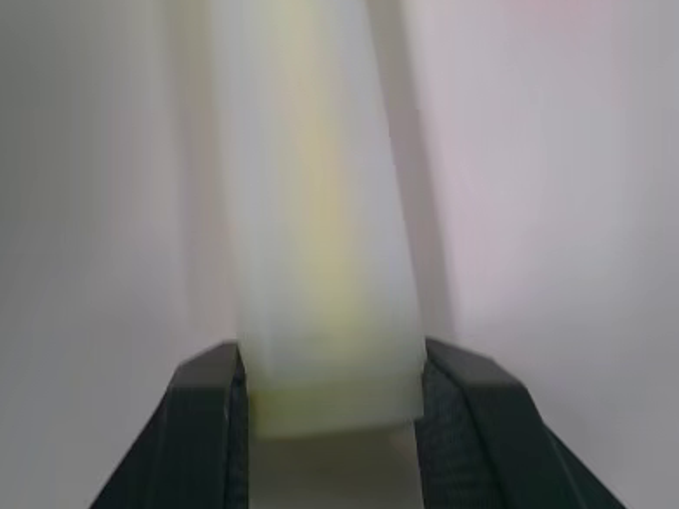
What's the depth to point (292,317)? roughly 8.7 cm
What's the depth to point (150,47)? roughly 12.9 cm
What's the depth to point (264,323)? roughly 8.7 cm
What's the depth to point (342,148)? roughly 9.5 cm
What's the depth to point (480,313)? roughly 11.0 cm
